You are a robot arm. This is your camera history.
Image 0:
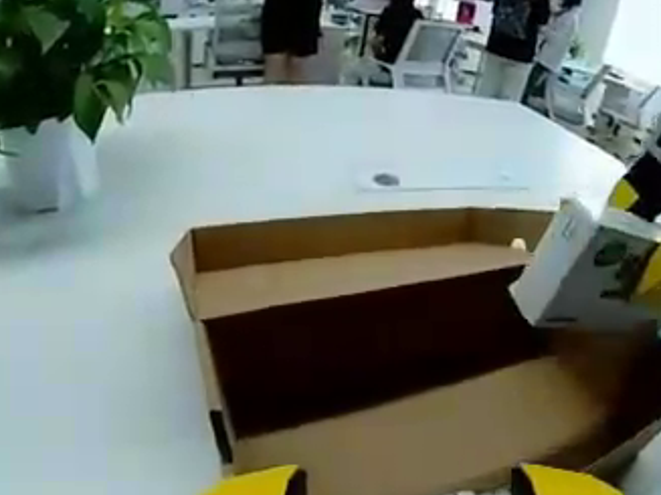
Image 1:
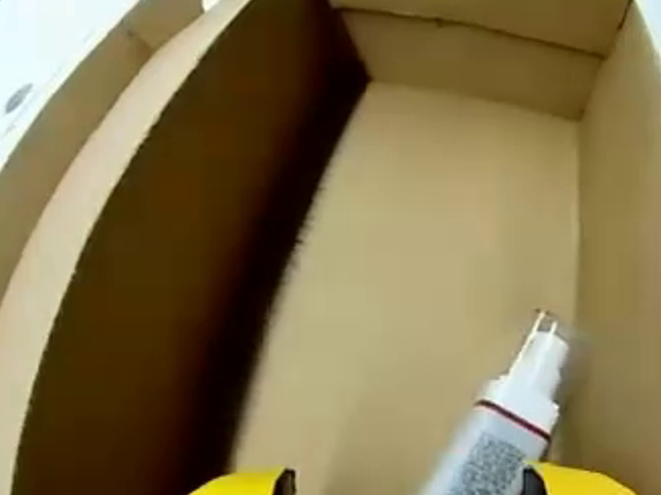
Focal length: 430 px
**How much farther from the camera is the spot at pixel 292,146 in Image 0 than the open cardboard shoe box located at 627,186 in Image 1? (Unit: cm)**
56.7 centimeters

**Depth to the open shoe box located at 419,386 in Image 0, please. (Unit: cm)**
30.1 centimeters

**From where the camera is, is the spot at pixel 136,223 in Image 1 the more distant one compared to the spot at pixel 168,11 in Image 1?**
no

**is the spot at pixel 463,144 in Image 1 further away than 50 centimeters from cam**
no

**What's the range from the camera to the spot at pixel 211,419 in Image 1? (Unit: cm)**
16.0 centimeters

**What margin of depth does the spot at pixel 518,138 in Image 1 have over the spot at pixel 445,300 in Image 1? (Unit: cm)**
3.5 centimeters

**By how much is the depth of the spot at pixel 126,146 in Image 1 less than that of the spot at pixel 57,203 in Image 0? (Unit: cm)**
37.2 centimeters

